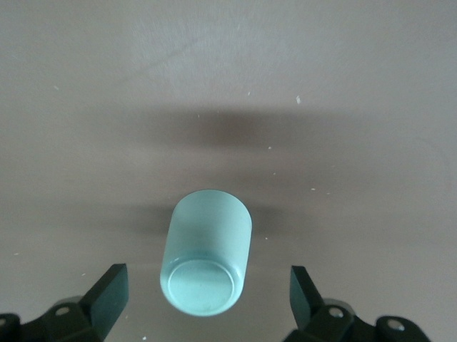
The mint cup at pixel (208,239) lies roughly 2.3 cm from the fingertips.
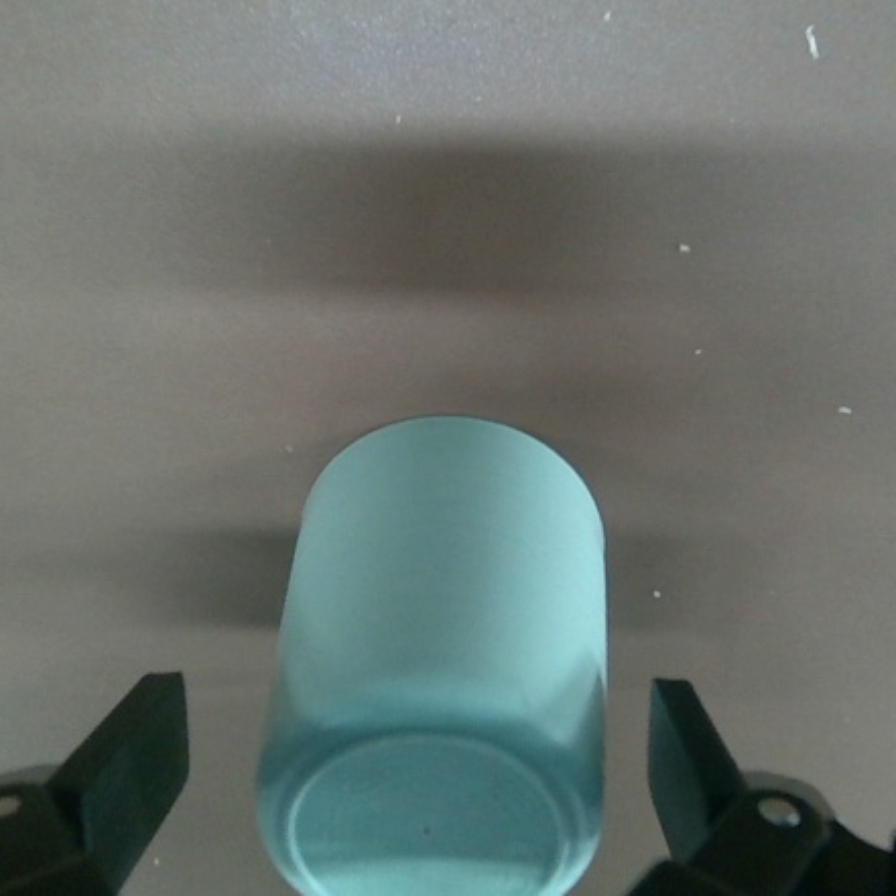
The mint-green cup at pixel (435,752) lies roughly 5.6 cm from the fingertips.
